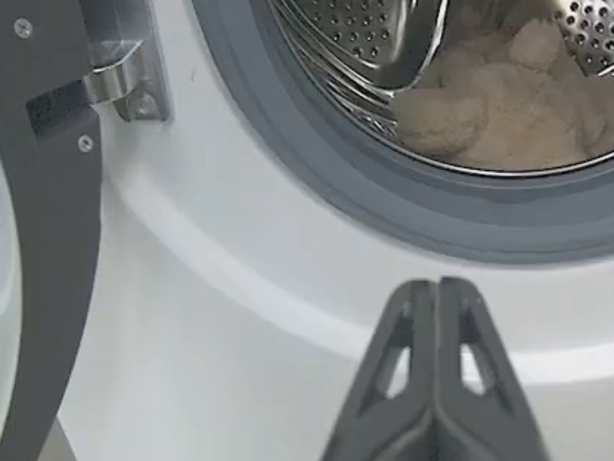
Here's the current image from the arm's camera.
distance from camera to the plush laundry at x=508, y=107 ... 599 mm
farther item, the spot at pixel x=304, y=178 vs the spot at pixel x=145, y=355 ... the spot at pixel x=145, y=355
distance camera to the spot at pixel x=530, y=124 ... 596 mm
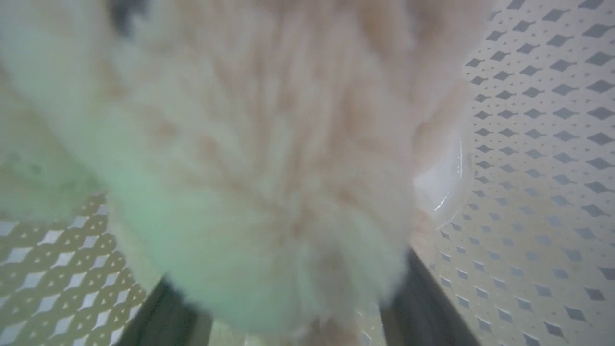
distance from camera to the spot at pixel x=462, y=182 ... 183 mm
farther item, the spot at pixel x=546, y=100 vs the spot at pixel x=463, y=141 ... the spot at pixel x=463, y=141
distance camera to the spot at pixel x=464, y=290 ... 138 mm
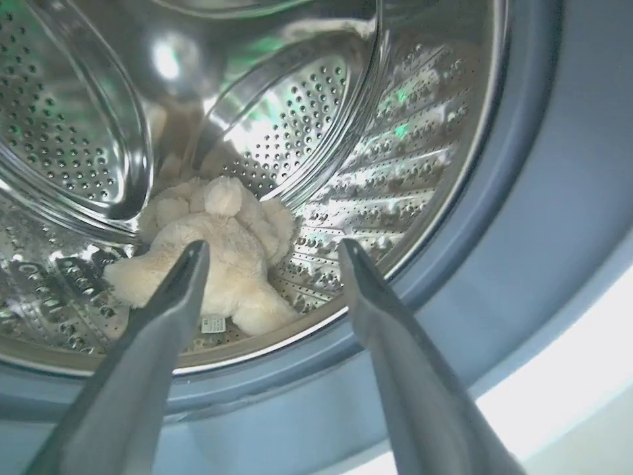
distance from camera to the spot at pixel x=495, y=210 ... 183 mm
farther item, the spot at pixel x=279, y=422 vs the spot at pixel x=593, y=270 ... the spot at pixel x=279, y=422
distance camera to the spot at pixel x=618, y=231 ... 134 mm
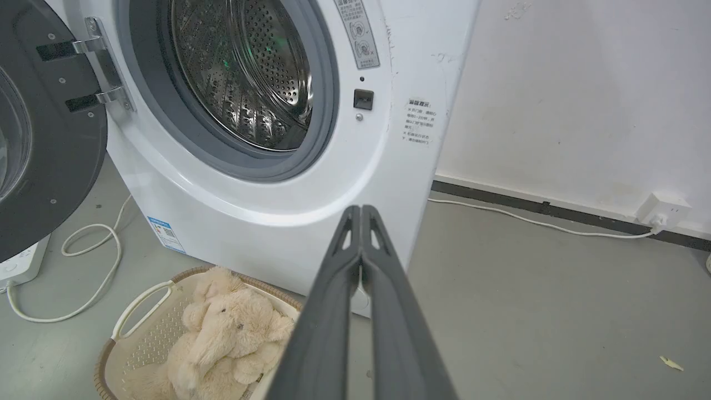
distance from camera to the plush at x=225, y=334 ... 414 mm
farther item, the spot at pixel x=150, y=74 vs the spot at pixel x=483, y=84 ... the spot at pixel x=483, y=84
distance camera to the spot at pixel x=466, y=299 ... 657 mm
